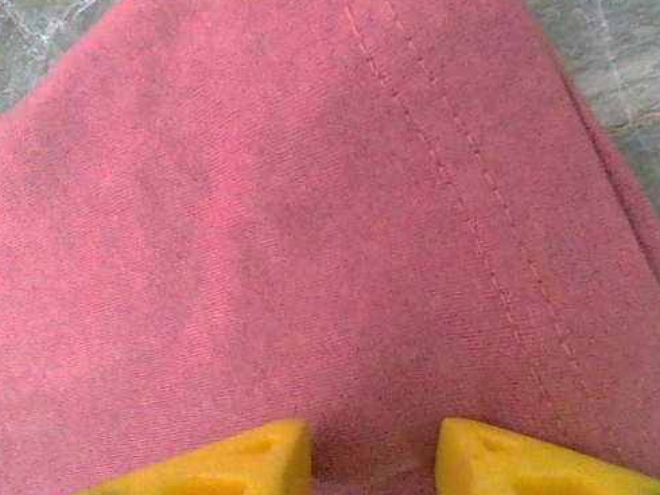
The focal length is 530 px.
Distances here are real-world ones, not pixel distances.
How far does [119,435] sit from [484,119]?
0.336 feet

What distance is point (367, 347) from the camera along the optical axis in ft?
0.306

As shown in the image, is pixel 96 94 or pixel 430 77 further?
pixel 96 94

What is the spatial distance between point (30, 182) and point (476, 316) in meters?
0.099

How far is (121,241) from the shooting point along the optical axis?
0.373ft

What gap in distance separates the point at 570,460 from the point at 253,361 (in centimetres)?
5.9

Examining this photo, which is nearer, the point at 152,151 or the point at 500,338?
the point at 500,338

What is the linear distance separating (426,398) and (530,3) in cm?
6.7

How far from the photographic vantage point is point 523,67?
3.09 inches

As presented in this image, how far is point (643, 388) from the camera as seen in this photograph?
74 mm

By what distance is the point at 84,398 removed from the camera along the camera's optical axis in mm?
124

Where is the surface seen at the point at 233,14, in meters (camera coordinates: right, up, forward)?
(-0.017, 0.043, 0.098)

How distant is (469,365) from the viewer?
3.39 inches

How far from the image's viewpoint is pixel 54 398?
0.127 meters

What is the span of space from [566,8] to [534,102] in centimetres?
1.5

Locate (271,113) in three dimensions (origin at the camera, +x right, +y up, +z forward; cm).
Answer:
(-1.0, 2.4, 9.6)

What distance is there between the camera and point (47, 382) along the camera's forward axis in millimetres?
128

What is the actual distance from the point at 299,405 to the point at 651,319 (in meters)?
0.063

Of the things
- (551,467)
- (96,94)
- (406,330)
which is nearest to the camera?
(551,467)

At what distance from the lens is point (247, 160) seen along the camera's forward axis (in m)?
0.099

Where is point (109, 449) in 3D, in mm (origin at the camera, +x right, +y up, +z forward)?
(-49, -46, 123)

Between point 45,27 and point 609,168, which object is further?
point 45,27

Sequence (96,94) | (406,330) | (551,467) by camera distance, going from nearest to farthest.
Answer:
(551,467) < (406,330) < (96,94)
